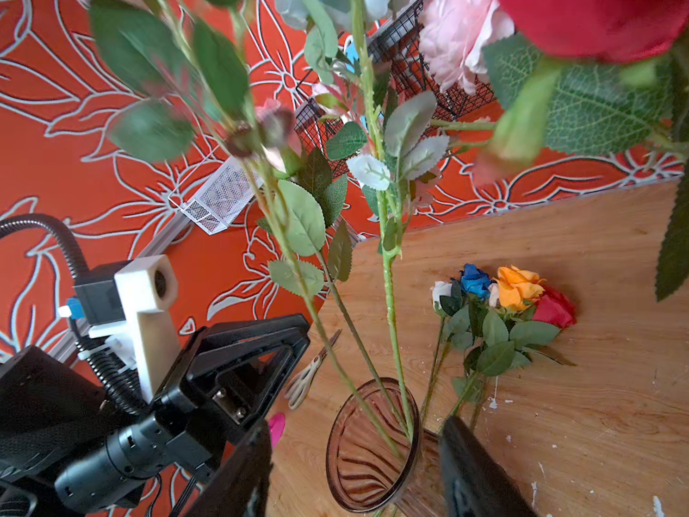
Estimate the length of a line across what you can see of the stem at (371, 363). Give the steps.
Real size ≈ 16.2 cm
Opposite edges: (317, 252), (402, 428)
Size in pixels = √((402 - 317)² + (428 - 252)²) = 195 px
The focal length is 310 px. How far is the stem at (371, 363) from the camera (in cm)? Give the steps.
Distance = focal length × real size / size in pixels = 310 × 16.2 / 195 = 25.8 cm
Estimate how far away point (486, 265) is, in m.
0.591
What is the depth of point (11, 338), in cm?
56.8
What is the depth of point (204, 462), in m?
0.204
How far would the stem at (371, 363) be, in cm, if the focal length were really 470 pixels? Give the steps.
Distance = focal length × real size / size in pixels = 470 × 16.2 / 195 = 39.0 cm
